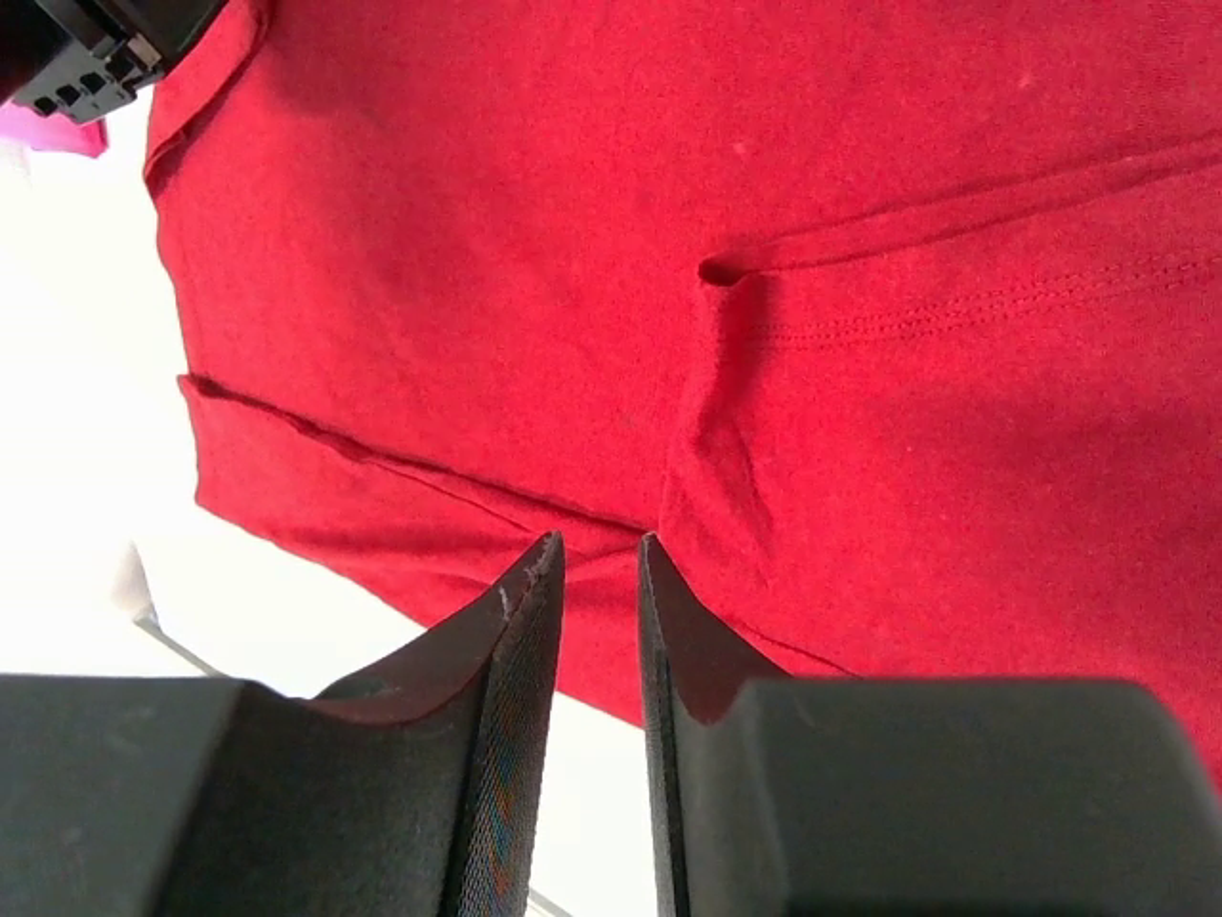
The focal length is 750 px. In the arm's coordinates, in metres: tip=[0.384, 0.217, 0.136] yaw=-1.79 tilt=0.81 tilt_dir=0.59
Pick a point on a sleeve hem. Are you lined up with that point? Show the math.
Sleeve hem: pixel (917, 325)
Where the gripper would land if lowered vertically: (832, 416)
Offset right in the picture ≈ 0.023 m
Offset up in the picture ≈ 0.032 m
Picture right, in the arm's axes = (cos(yaw), sin(yaw)) = (cos(-1.79), sin(-1.79)) = (-0.217, -0.976)
Picture up, in the arm's axes = (-sin(yaw), cos(yaw)) = (0.976, -0.217)
Move = offset right × picture right + offset up × picture up = 0.023 × (-0.217, -0.976) + 0.032 × (0.976, -0.217) = (0.026, -0.029) m
New position = tip + move = (0.384, 0.217) + (0.026, -0.029) = (0.410, 0.188) m
Length of the move = √(0.026² + (-0.029)²) = 0.039 m
Lined up (within 0.02 m)? 0.039 ≥ 0.02, so no
